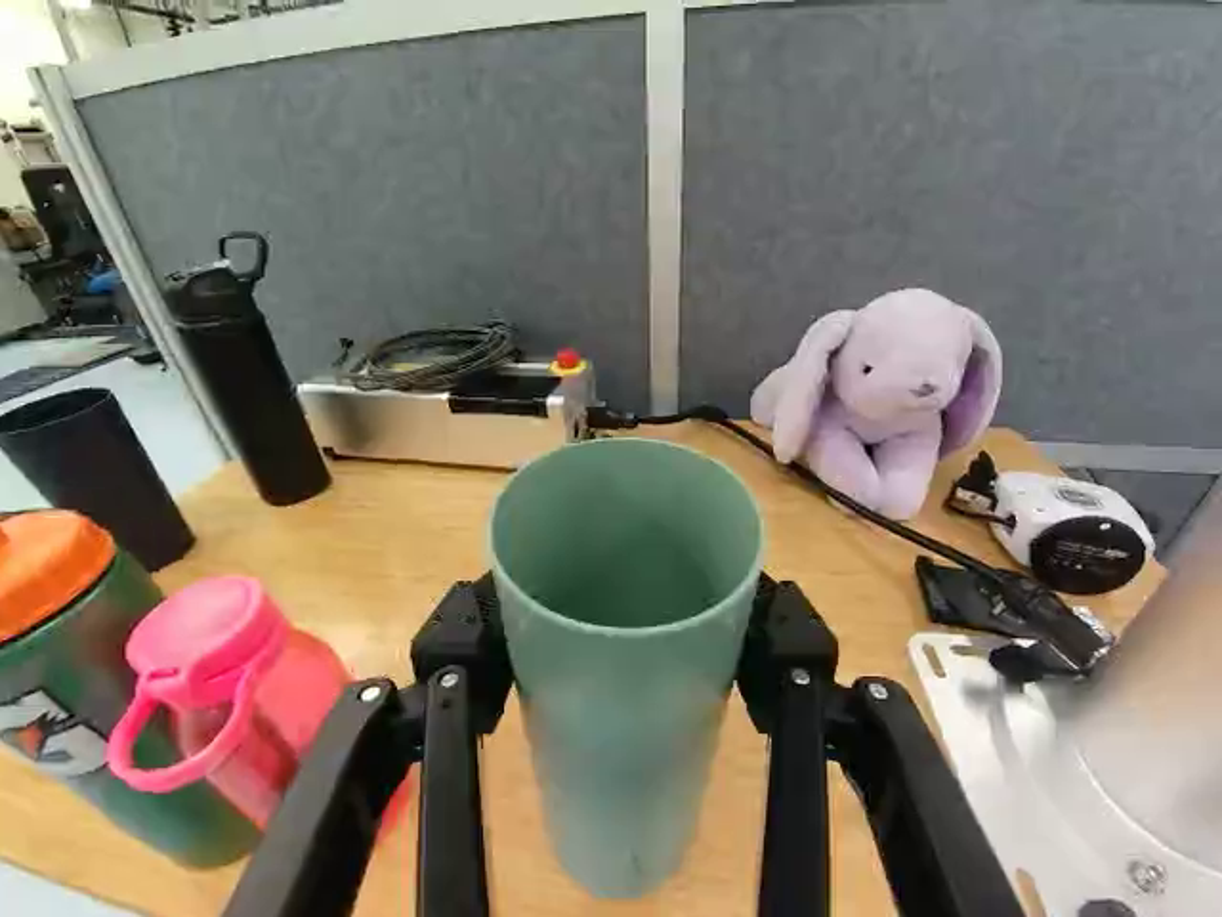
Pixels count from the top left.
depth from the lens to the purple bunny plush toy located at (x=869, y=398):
40.2 centimetres
